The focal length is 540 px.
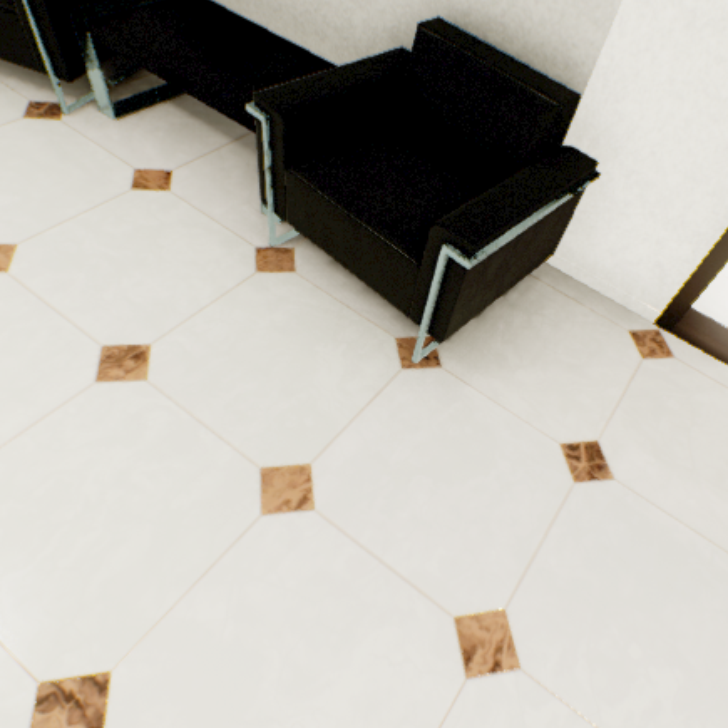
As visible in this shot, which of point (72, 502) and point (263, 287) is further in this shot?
point (263, 287)

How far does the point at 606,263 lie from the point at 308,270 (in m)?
1.33

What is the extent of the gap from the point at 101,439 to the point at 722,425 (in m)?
2.28

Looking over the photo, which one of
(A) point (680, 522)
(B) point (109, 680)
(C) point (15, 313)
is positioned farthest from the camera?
(C) point (15, 313)

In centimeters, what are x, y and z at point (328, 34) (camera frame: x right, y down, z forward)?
(-15, -153, 258)

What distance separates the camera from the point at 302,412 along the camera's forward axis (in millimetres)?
1892

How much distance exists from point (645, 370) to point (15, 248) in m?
2.58

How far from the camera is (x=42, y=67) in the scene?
8.83 ft

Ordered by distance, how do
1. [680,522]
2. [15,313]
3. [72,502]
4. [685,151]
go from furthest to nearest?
[15,313] > [685,151] > [680,522] > [72,502]

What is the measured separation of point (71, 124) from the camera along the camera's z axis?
278 cm

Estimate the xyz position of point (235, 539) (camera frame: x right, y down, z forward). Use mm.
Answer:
(-373, 522, 1602)

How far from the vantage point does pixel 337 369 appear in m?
2.02

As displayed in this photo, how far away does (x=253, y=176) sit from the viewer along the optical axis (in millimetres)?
2689

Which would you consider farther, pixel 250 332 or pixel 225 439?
pixel 250 332

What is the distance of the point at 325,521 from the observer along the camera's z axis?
1.66 meters

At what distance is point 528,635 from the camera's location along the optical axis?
1.49m

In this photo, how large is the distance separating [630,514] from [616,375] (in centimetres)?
62

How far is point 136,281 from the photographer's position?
7.19ft

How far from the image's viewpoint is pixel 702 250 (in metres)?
2.04

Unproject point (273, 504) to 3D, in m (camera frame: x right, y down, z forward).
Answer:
(-0.27, 0.44, 1.68)

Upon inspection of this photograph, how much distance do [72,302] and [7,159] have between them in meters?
0.96

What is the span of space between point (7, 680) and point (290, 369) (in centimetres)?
116

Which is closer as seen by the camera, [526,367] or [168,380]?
[168,380]
